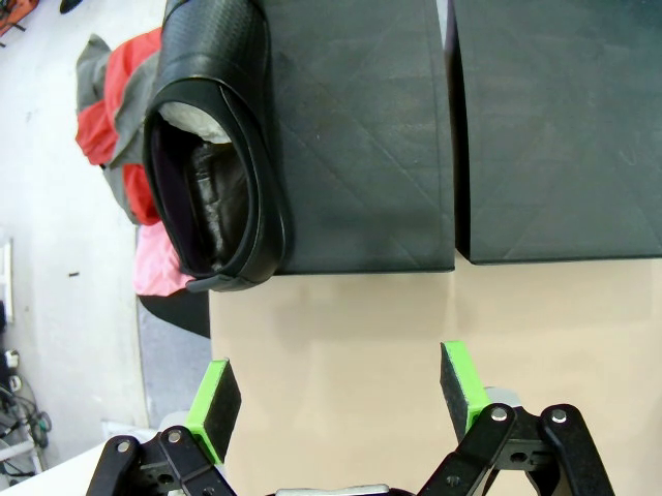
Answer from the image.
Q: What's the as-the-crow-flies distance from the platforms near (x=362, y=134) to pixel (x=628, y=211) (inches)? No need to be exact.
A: about 9 in
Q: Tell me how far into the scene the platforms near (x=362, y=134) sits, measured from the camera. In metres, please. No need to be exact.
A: about 0.26 m
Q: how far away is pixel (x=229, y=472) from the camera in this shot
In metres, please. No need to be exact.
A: about 0.36 m
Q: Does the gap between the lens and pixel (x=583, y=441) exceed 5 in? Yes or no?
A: no
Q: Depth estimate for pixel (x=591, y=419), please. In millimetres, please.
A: about 293 mm
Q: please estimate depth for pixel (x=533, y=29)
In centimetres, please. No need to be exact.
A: about 22 cm
